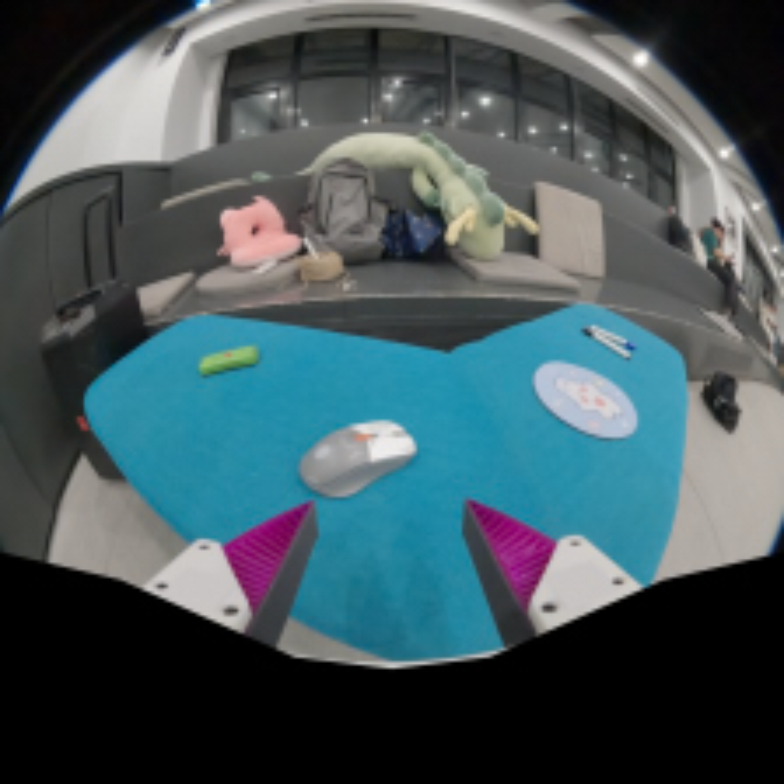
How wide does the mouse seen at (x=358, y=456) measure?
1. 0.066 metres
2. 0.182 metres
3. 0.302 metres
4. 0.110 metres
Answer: 1
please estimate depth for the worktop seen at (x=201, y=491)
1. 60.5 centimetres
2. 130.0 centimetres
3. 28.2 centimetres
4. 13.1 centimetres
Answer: 3
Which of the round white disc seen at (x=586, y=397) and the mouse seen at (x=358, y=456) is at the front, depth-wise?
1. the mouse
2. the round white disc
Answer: 1
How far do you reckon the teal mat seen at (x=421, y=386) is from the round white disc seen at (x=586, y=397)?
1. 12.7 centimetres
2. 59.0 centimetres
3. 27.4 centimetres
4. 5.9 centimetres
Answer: 3
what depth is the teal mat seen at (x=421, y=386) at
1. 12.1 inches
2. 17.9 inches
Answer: 2
